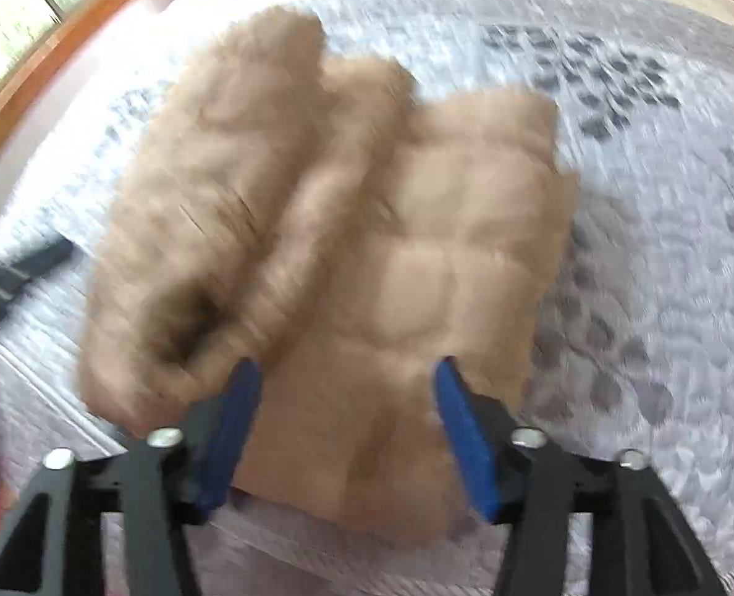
Roughly how much farther back than the spot at (306, 282) is the spot at (602, 68)? 7.8 cm.
Taking depth into account, what's the distance between the spot at (602, 68) and the spot at (579, 129)? 9.8 cm.
distance camera the spot at (253, 569) 18.7 cm.
What's the z-distance of the spot at (445, 201) from the camera? 18.5 cm.
I'd like the distance from the camera to the spot at (166, 193). 17.3 cm.
